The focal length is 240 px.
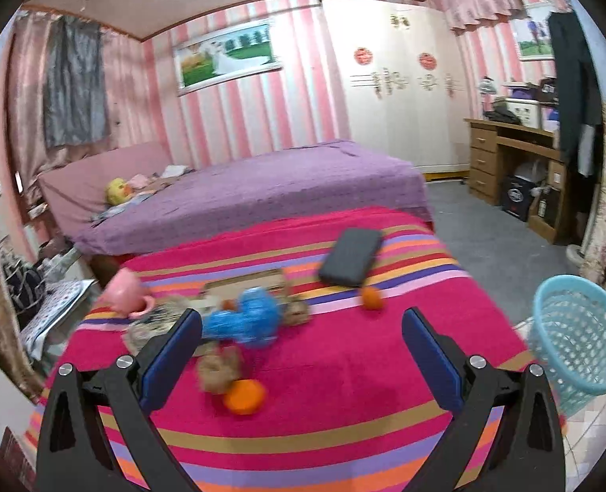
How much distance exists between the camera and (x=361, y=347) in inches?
10.11

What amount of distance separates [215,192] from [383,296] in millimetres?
1139

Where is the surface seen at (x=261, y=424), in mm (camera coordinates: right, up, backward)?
(-39, -173, -190)

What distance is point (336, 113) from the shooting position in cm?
265.3

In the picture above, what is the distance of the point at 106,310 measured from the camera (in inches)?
14.58

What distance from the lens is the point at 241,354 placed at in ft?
0.895

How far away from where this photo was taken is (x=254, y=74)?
2363mm

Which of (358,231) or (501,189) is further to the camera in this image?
(501,189)

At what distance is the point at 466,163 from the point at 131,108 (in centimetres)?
401.6

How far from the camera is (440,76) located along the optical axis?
1.891m

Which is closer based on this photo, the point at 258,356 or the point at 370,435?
the point at 370,435

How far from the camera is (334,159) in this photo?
4.745 ft

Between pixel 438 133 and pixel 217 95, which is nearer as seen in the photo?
pixel 438 133

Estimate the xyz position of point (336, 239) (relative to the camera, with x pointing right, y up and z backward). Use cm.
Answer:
(6.3, 1.3, -45.2)

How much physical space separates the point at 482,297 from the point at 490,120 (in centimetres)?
210.9

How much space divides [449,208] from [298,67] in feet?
7.518

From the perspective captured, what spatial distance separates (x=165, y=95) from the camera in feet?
7.659

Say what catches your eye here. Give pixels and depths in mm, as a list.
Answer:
- pink striped bed blanket (340, 391): 213 mm
- dark flat rectangular case (350, 257): 398 mm
- crumpled blue wrapper (252, 319): 264 mm
